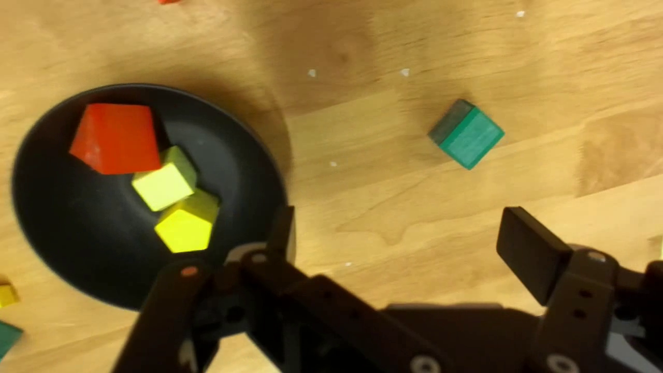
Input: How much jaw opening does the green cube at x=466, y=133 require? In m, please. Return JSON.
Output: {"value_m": 0.044}
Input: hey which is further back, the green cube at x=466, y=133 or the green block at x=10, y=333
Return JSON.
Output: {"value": "green block"}
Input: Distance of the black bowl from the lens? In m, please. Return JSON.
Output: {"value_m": 0.285}
